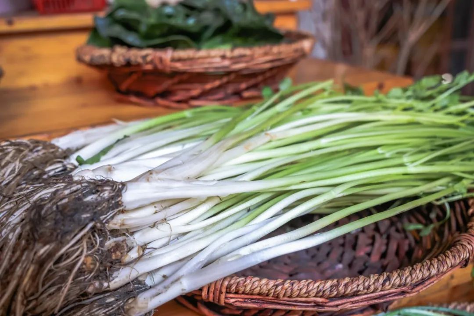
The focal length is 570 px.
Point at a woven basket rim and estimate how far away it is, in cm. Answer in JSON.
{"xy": [191, 54], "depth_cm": 75.8}
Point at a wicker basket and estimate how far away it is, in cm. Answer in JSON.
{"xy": [196, 71], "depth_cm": 76.9}
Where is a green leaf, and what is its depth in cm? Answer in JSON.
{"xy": [98, 155], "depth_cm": 59.6}
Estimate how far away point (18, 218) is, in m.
0.503
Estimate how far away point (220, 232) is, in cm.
55.1
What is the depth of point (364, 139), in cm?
61.5
